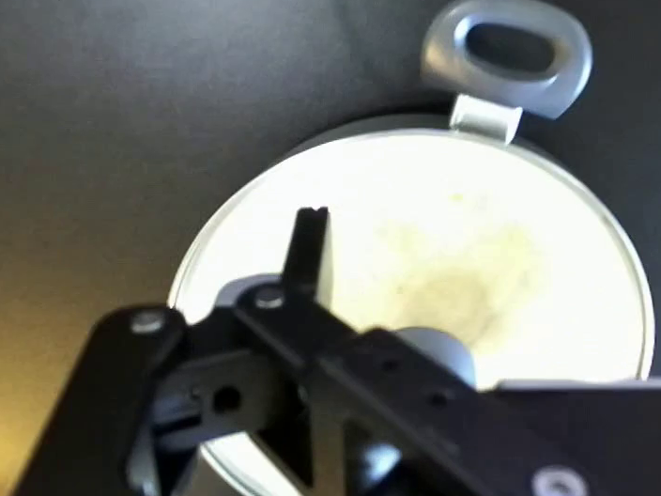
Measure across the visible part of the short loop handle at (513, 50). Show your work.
Physical size ≈ 8.0 cm
Endpoints: (429, 27), (591, 72)
Size in pixels = √((591 - 429)² + (72 - 27)²) = 168 px
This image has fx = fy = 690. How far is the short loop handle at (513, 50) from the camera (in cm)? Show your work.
Distance = focal length · physical size / size in pixels = 690 · 8.0 / 168 = 32.9 cm
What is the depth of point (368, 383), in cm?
8.8
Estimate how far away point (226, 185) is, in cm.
42.1
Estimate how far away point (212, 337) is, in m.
0.114
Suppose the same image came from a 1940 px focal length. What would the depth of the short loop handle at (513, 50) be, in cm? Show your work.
Distance = focal length · physical size / size in pixels = 1940 · 8.0 / 168 = 92.4 cm
